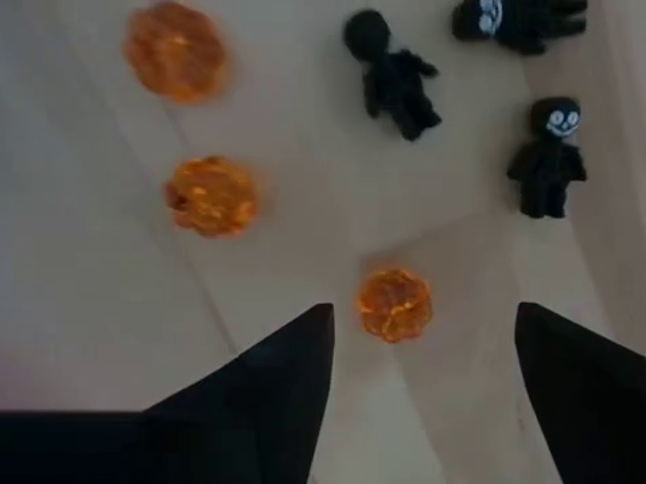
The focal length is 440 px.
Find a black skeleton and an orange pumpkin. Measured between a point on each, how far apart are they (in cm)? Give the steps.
Black skeleton: at (547, 167), depth ≈ 12.6 cm
Orange pumpkin: at (176, 54), depth ≈ 10.9 cm
Difference in the image plane ≈ 10.3 cm
Depth difference = 12.6 - 10.9 = 1.7 cm
Total distance = √(difference in the image plane² + depth difference²) = √(10.3² + 1.7²) = 10.4 cm
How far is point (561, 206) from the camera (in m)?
0.133
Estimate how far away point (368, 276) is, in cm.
13.9
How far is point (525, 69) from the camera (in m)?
0.128
